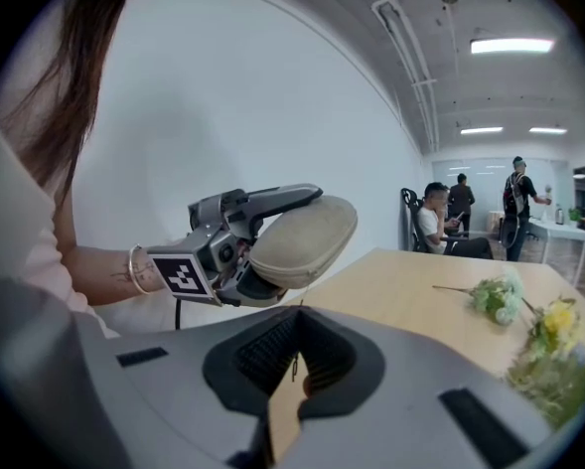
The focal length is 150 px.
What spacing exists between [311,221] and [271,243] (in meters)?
0.04

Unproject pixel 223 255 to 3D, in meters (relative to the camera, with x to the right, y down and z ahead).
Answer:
(-0.062, 0.019, 0.130)

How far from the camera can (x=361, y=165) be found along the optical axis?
736 mm

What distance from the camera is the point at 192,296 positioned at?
12.9cm

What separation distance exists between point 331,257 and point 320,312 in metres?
0.05

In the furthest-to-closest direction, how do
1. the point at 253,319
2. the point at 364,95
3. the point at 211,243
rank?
the point at 364,95 → the point at 211,243 → the point at 253,319

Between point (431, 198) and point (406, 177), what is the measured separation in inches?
20.31

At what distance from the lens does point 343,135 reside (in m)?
0.63

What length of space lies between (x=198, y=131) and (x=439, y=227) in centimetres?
182.4

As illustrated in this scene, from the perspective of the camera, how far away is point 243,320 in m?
0.08

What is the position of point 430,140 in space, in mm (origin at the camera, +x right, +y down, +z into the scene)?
(3556, -2441, 2589)

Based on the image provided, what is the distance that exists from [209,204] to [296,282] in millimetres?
120

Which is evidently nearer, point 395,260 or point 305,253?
point 305,253

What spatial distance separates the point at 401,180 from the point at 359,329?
71.79 inches

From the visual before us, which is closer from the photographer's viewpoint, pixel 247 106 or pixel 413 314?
pixel 413 314

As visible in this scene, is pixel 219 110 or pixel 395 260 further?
pixel 395 260

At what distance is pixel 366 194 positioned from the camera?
78.7 cm

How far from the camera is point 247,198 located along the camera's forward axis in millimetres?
161

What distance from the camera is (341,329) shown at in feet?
0.23

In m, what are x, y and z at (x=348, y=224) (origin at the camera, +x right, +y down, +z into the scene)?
(0.058, -0.011, 0.150)

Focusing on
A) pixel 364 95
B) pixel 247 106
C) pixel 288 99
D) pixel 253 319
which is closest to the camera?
pixel 253 319

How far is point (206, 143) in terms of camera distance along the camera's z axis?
0.30m

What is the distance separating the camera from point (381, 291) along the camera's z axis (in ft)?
1.36
